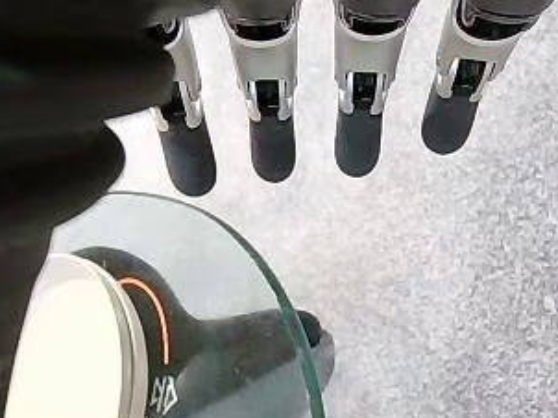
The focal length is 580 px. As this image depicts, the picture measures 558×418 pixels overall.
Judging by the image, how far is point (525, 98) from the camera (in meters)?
0.70

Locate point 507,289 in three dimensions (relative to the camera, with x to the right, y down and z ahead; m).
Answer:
(0.256, 0.090, 0.638)

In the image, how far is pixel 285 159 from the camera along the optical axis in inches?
7.79

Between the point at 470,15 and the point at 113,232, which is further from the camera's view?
the point at 113,232

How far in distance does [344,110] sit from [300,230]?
2.146 ft

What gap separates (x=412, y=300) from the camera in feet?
2.30

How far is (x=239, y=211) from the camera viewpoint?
91.8 centimetres

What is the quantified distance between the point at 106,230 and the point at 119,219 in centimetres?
1.3

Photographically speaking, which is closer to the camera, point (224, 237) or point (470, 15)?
point (470, 15)

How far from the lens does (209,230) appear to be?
378 mm

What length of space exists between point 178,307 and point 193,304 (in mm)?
11

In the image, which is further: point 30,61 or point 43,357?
point 43,357

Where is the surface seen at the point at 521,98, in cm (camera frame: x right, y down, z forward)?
(28.6, -12.6, 70.2)

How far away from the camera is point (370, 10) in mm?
138

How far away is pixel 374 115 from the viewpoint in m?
0.19

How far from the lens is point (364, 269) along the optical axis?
75.7 cm

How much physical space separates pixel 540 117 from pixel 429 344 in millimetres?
291

